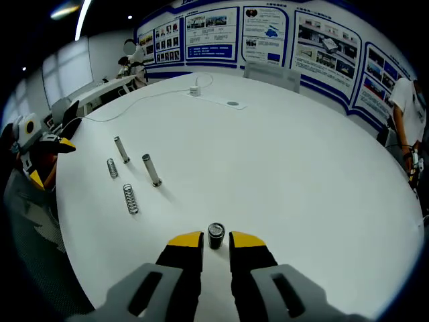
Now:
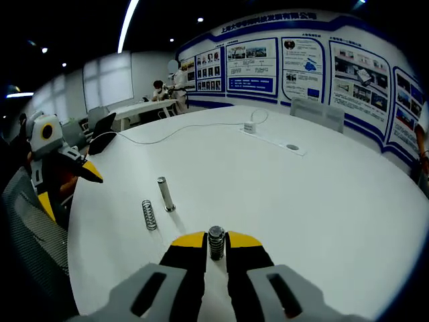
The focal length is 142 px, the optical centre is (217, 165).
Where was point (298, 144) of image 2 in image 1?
[239, 100]
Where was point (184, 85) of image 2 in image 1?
[143, 59]
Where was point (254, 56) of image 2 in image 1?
[213, 25]
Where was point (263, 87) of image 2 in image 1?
[222, 53]
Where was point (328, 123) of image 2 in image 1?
[284, 83]
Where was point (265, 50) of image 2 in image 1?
[225, 19]
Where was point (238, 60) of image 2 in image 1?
[198, 29]
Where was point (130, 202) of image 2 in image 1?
[98, 165]
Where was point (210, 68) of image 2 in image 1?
[169, 40]
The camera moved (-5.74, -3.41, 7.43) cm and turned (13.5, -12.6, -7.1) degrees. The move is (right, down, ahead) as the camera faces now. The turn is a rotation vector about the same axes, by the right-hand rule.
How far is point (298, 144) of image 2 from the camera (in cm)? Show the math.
Same point in image 1: (239, 100)
Lens distortion: too large to triangulate
Estimated depth ≈ 41.6 cm
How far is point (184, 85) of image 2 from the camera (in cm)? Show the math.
Same point in image 1: (143, 59)
Lens distortion: too large to triangulate
Estimated depth ≈ 228.7 cm
